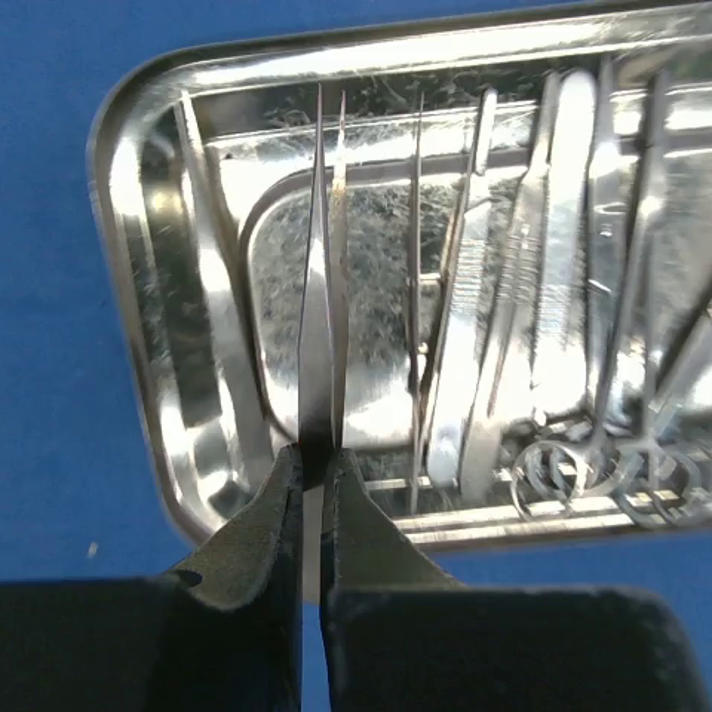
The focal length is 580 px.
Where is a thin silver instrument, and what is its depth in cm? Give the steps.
Pixel: (456, 356)
Edge pixels: (442, 485), (486, 90)
Size in the image = √((486 − 442)² + (485 − 90)²) = 397 px
Actual size ≈ 12.6 cm
Depth = focal length × actual size ÷ size in the image = 580 × 12.6 ÷ 397 = 18.4 cm
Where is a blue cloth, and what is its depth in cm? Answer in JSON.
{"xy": [11, 470], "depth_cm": 19.8}
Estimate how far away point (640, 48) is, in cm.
16.2
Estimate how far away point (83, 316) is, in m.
0.18
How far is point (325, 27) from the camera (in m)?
0.16
